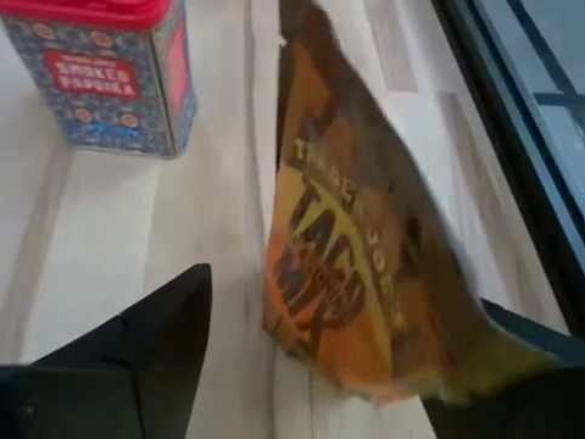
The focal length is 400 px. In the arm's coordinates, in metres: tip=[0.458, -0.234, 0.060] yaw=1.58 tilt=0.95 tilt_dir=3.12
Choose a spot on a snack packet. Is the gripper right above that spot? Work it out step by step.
Snack packet: at (371, 232)
Going straight down, the gripper lands at: (308, 285)
Error right in the picture ≈ 0.007 m
Error up in the picture ≈ -0.005 m, ignoring height (the point only appears above the landing spot because of the viewpoint)
Picture right, in the arm's axes = (cos(yaw), sin(yaw)) = (cos(1.58), sin(1.58)) = (-0.009, 1.000)
Picture up, in the arm's axes = (-sin(yaw), cos(yaw)) = (-1.000, -0.009)
Move = error right · picture right + error up · picture up = 0.007 · (-0.009, 1.000) + (-0.005) · (-1.000, -0.009) = (0.005, 0.007) m
Goal = tip + move = (0.458, -0.234) + (0.005, 0.007) = (0.463, -0.227) m
Length of the move = √(0.005² + 0.007²) = 0.009 m
Lined up (within 0.02 m)? 0.009 < 0.02, so yes
